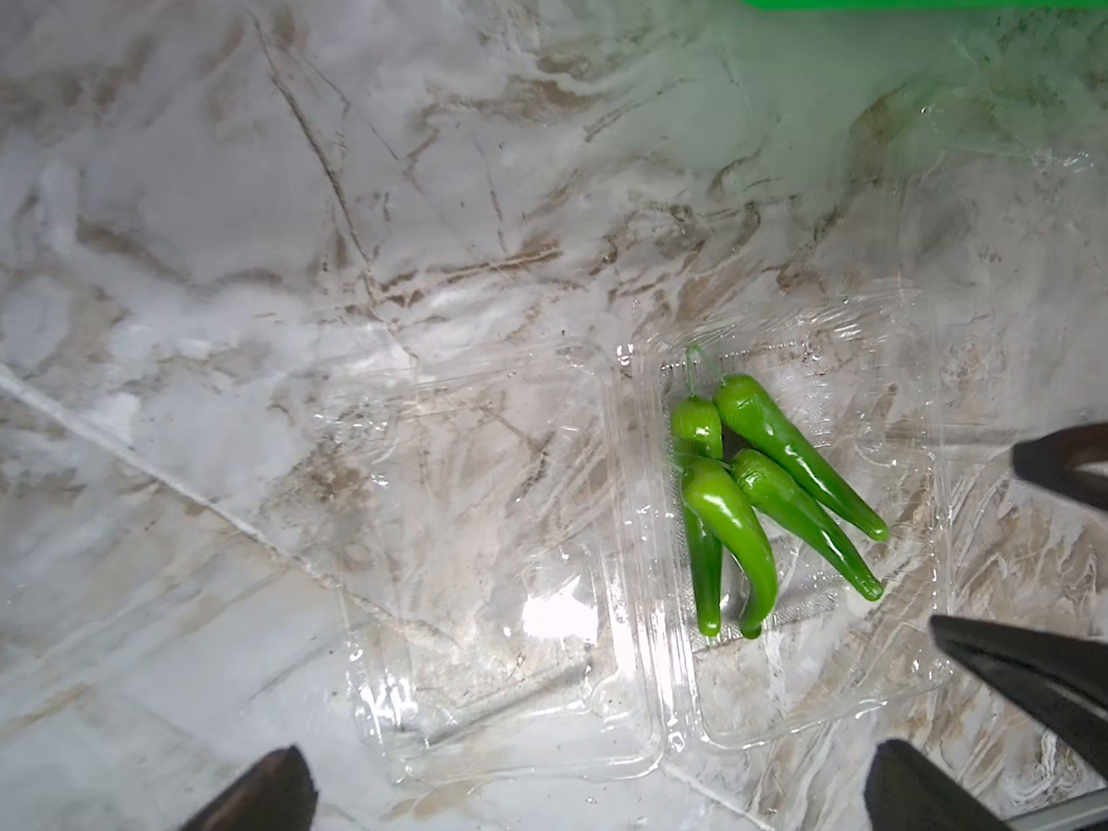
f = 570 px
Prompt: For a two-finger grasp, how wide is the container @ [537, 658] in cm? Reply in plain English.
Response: Just about 19.1 centimetres.

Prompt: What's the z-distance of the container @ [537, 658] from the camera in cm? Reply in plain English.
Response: Around 26.7 centimetres.

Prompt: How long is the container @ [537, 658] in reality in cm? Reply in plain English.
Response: Around 30.9 centimetres long.

